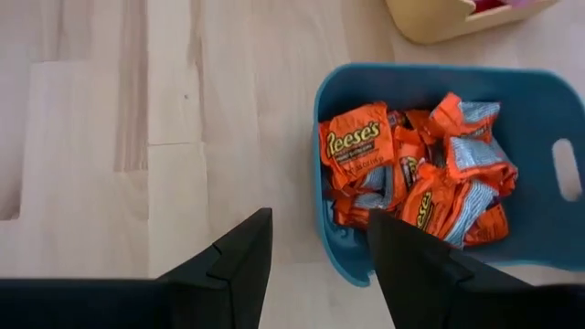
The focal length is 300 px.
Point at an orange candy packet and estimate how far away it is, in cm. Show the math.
Location: (356, 133)
Edge pixels: (345, 113), (370, 171)
Apparent size = sqrt((370 - 345)^2 + (171 - 113)^2) = 63 px
Actual size: about 4.7 cm
Depth = focal length * actual size / apparent size = 300 * 4.7 / 63 = 22.4 cm
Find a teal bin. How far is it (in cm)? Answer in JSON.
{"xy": [541, 118], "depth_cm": 23.8}
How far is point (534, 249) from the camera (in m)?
0.228
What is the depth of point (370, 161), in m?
0.220
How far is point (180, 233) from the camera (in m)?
0.238
